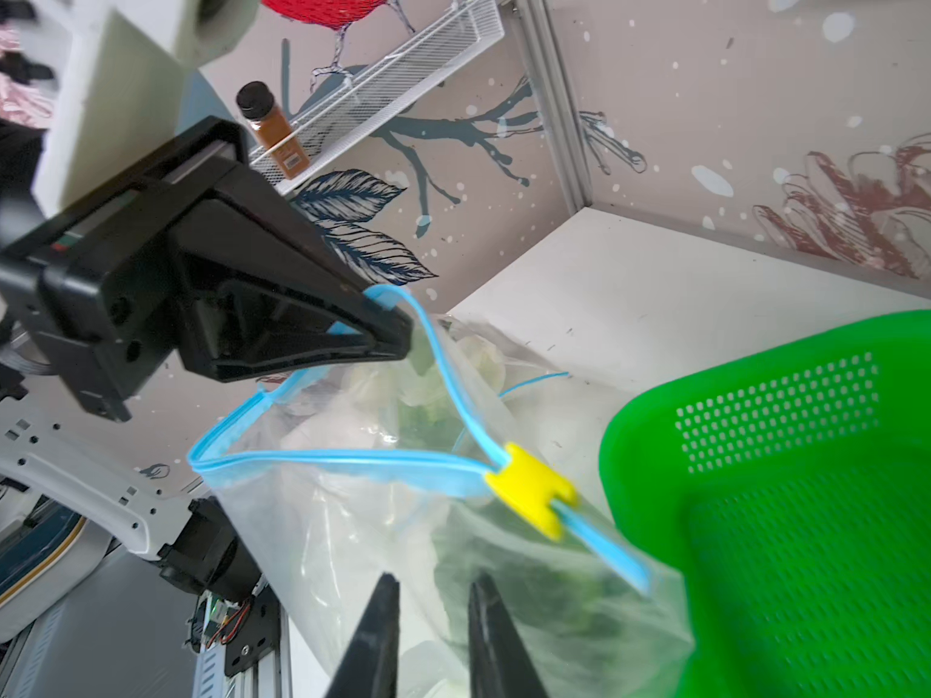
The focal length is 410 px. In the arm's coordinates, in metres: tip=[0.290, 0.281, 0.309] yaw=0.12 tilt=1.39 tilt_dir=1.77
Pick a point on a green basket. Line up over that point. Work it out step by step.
Green basket: at (805, 473)
Going straight down, the gripper lands: below the picture
Gap right in the picture ≈ 0.201 m
Gap up in the picture ≈ 0.163 m
Picture right, in the arm's axes = (cos(yaw), sin(yaw)) = (cos(0.12), sin(0.12)) = (0.993, 0.120)
Picture up, in the arm's axes = (-sin(yaw), cos(yaw)) = (-0.120, 0.993)
Move = gap right · picture right + gap up · picture up = 0.201 · (0.993, 0.120) + 0.163 · (-0.120, 0.993) = (0.180, 0.186) m
Target = tip + move = (0.290, 0.281) + (0.180, 0.186) = (0.470, 0.467) m
Length of the move = √(0.180² + 0.186²) = 0.259 m
Lined up before the move (within 0.02 m)? 0.259 ≥ 0.02, so no
